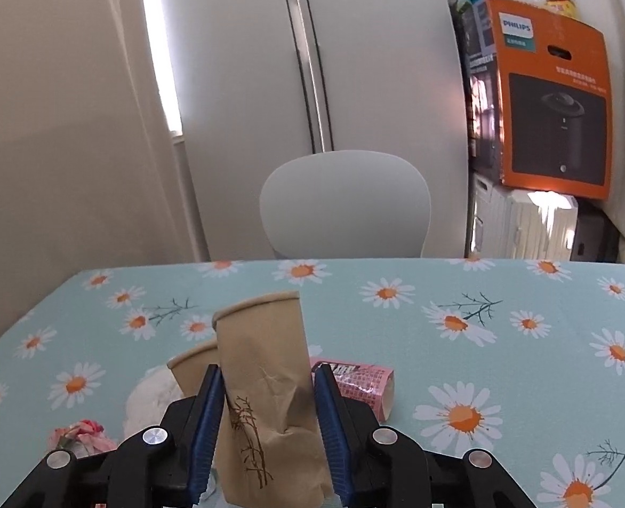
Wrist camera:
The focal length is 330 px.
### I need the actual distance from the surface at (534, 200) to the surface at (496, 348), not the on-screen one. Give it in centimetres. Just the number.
73.8

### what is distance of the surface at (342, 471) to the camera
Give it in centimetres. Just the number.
6.9

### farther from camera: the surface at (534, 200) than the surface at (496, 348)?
yes

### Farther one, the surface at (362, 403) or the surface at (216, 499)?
surface at (216, 499)

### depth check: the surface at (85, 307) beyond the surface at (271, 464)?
yes

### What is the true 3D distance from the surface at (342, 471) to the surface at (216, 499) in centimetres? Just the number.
11.6

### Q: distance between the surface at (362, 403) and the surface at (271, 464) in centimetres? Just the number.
3.9

